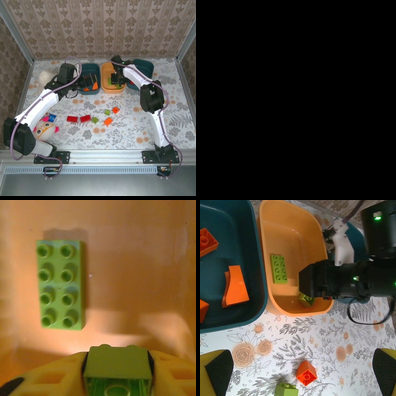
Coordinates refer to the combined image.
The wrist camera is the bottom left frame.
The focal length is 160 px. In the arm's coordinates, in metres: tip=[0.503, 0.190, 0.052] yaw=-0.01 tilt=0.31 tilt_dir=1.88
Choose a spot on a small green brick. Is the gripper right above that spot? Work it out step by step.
Small green brick: at (116, 361)
Spot straight below the gripper: (118, 358)
Gap right in the image ~ 0.000 m
Gap up in the image ~ 0.005 m
Image right, in the arm's axes = (cos(yaw), sin(yaw)) = (cos(-0.01), sin(-0.01)) = (1.000, -0.010)
Image up, in the arm's axes = (-sin(yaw), cos(yaw)) = (0.010, 1.000)
Move = gap right * image right + gap up * image up = 0.000 * (1.000, -0.010) + 0.005 * (0.010, 1.000) = (0.000, 0.005) m
New position = tip + move = (0.503, 0.190) + (0.000, 0.005) = (0.503, 0.195) m
Distance to move = sqrt(0.000**2 + 0.005**2) = 0.005 m
Lined up (within 0.02 m)? 0.005 < 0.02, so yes
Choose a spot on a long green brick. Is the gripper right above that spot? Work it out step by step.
Long green brick: at (60, 284)
Spot straight below the gripper: (118, 358)
Gap right in the image ~ -0.040 m
Gap up in the image ~ 0.043 m
Image right, in the arm's axes = (cos(yaw), sin(yaw)) = (cos(-0.01), sin(-0.01)) = (1.000, -0.010)
Image up, in the arm's axes = (-sin(yaw), cos(yaw)) = (0.010, 1.000)
Move = gap right * image right + gap up * image up = -0.040 * (1.000, -0.010) + 0.043 * (0.010, 1.000) = (-0.040, 0.043) m
New position = tip + move = (0.503, 0.190) + (-0.040, 0.043) = (0.463, 0.233) m
Distance to move = sqrt((-0.040)**2 + 0.043**2) = 0.059 m
Lined up (within 0.02 m)? 0.059 >= 0.02, so no
